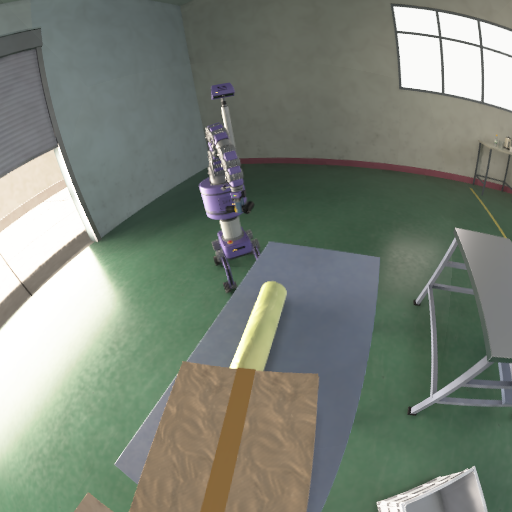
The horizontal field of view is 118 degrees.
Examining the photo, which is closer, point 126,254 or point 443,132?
point 126,254

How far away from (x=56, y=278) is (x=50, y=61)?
126.09 inches

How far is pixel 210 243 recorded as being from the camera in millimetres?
2852

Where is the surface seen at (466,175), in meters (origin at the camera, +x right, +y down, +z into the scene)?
(4.058, -1.552, 3.424)

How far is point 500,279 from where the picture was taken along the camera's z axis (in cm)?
84.9

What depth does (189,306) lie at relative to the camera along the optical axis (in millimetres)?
2073

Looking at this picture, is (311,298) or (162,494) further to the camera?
(311,298)

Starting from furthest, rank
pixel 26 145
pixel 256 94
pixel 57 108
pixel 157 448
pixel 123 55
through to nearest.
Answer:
1. pixel 256 94
2. pixel 123 55
3. pixel 57 108
4. pixel 26 145
5. pixel 157 448

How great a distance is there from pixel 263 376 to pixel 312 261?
87.5 centimetres

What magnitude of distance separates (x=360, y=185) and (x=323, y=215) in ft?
4.07

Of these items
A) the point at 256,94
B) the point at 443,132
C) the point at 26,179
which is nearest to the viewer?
the point at 443,132

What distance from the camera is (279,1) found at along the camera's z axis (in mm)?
2899

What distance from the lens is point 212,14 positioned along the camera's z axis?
343.0cm

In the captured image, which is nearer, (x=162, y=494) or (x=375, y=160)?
(x=162, y=494)

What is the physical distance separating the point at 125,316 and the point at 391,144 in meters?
4.94

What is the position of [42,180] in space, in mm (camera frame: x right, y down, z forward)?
(-9424, -3332, 7807)

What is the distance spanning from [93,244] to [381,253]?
400.6 centimetres

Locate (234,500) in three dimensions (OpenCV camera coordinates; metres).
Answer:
(-0.042, 0.478, 0.319)

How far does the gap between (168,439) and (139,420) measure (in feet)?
3.88

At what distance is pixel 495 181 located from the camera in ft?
10.24

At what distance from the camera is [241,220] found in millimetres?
3199

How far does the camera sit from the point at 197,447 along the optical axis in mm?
422

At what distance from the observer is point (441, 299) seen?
166.4cm
